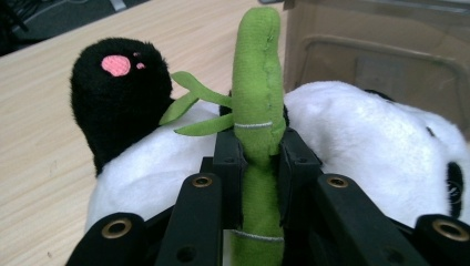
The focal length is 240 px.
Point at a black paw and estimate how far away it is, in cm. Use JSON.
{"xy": [119, 94], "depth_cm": 9.6}
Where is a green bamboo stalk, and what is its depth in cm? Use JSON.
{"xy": [255, 83], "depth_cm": 8.8}
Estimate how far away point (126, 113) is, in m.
0.101
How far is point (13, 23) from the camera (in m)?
1.349
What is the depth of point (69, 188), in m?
0.222
